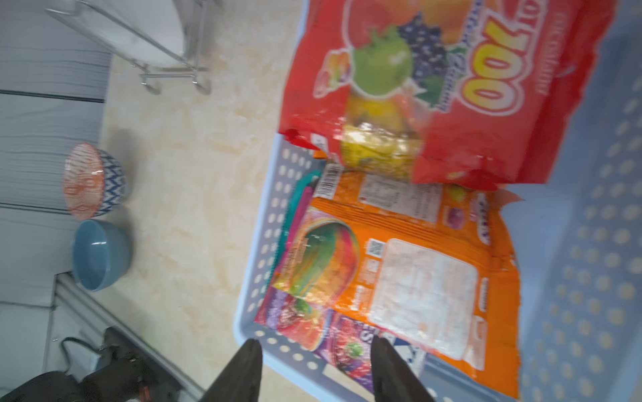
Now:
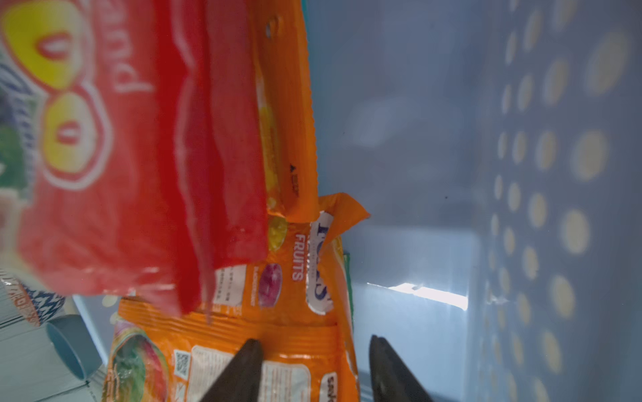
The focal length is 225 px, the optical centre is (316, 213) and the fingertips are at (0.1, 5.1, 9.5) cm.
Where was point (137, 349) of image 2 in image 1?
[332, 232]
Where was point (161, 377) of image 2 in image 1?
[350, 254]
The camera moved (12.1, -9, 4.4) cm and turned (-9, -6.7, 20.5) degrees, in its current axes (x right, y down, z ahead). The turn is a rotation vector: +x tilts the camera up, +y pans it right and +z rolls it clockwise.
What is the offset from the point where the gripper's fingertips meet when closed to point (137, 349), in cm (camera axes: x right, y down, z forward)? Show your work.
In image 1: (332, 232)
Lens distortion: small
Corrected for the turn = (332, 232) rotated by (9, 6.7, -20.5) degrees = (358, 186)
Disparity in x = 358 - 137 = 221 px
Pixels from centre = 358 - 316 = 42 px
Depth = (focal length * move right - pixels from centre * move ahead) / disparity = (225 * 12.1 - 42 * 4.4) / 221 = (2722.5 - 184.8) / 221 = 2537.7 / 221 = 11.5 cm
Right of the camera ≈ -9.2 cm
Down from the camera ≈ 6.4 cm
Offset = (right, down, depth) - fingertips = (-9.2, 6.4, 11.5) - (0.1, 5.1, 9.5) = (-9.3, 1.3, 2.0) cm
Between the fingers? no
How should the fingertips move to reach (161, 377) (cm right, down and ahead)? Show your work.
In image 1: (350, 254)
Lens distortion: small
Corrected for the turn = (350, 254) rotated by (9, 6.7, -20.5) degrees = (383, 200)
Disparity in x = 383 - 161 = 222 px
Pixels from centre = 383 - 316 = 67 px
Depth = (focal length * move right - pixels from centre * move ahead) / disparity = (225 * 12.1 - 67 * 4.4) / 222 = (2722.5 - 294.8) / 222 = 2427.7 / 222 = 10.9 cm
Right of the camera ≈ -7.6 cm
Down from the camera ≈ 7.3 cm
Offset = (right, down, depth) - fingertips = (-7.6, 7.3, 10.9) - (0.1, 5.1, 9.5) = (-7.7, 2.2, 1.4) cm
Between the fingers? no
